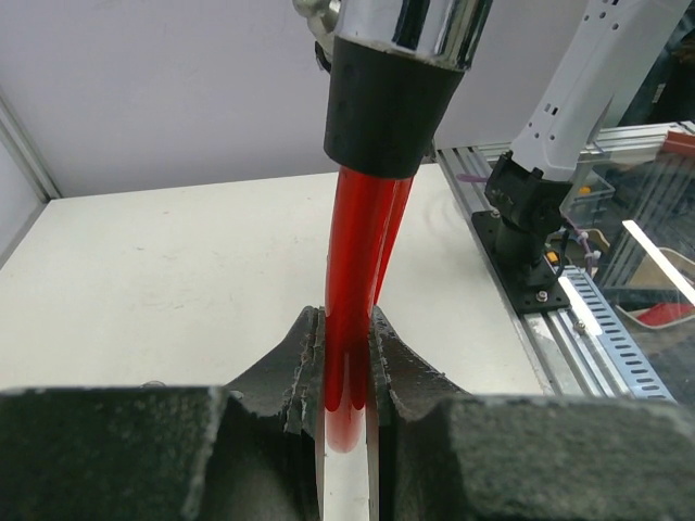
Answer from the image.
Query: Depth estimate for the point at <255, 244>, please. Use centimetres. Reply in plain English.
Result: From where the picture was taken, the point at <255, 244> is about 63.4cm away.
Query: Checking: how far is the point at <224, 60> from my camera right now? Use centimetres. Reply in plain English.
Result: Relative to the camera, the point at <224, 60> sits at a depth of 66.6cm.
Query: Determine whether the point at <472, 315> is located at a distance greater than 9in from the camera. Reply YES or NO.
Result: YES.
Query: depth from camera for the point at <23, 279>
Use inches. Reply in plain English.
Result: From the viewpoint of this photo, the point at <23, 279> is 23.9in away.
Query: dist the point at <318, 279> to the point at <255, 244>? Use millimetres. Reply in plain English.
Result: The straight-line distance between the point at <318, 279> and the point at <255, 244> is 123mm.
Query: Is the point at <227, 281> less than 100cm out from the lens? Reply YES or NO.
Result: YES.
